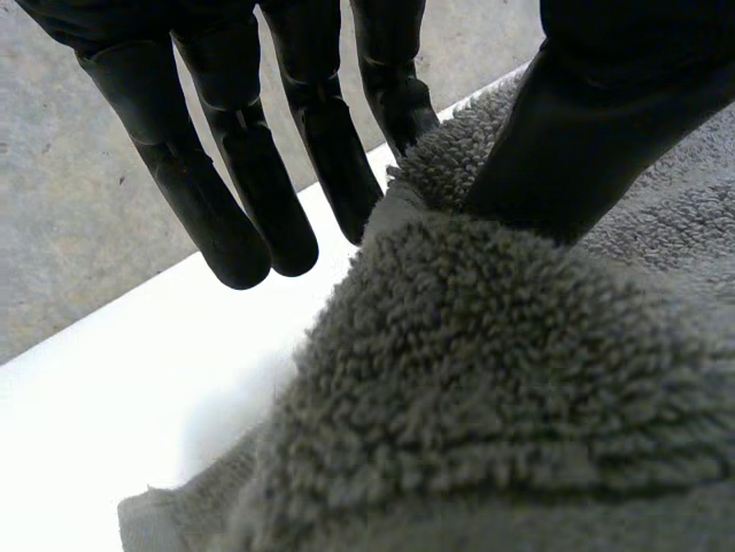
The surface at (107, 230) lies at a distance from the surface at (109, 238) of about 0.8 centimeters.
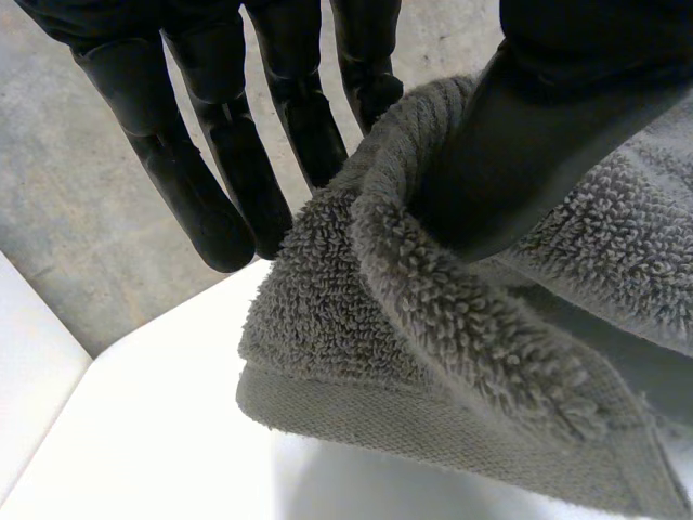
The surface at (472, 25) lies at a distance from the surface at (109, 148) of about 57.3 centimeters.
